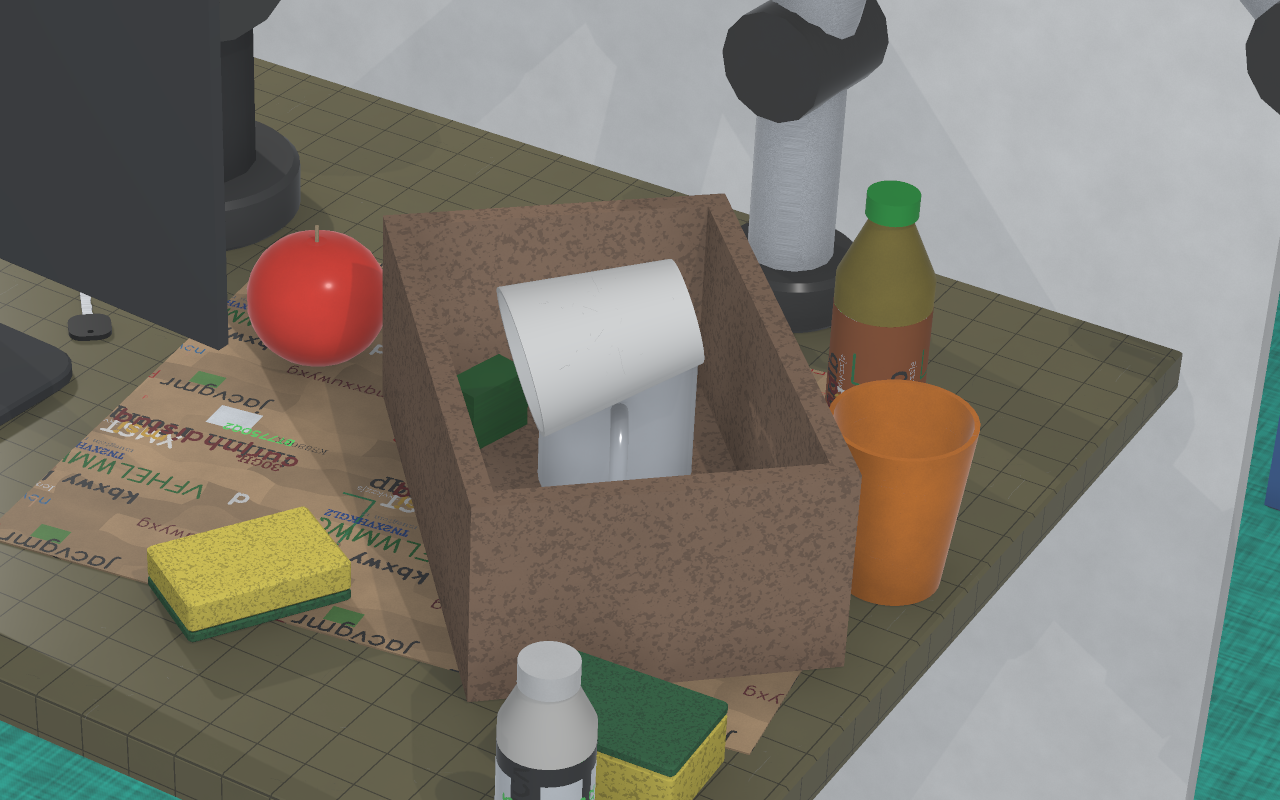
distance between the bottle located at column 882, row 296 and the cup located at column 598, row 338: 0.2 m
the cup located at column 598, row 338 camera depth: 1.7 m
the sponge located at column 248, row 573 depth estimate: 1.7 m
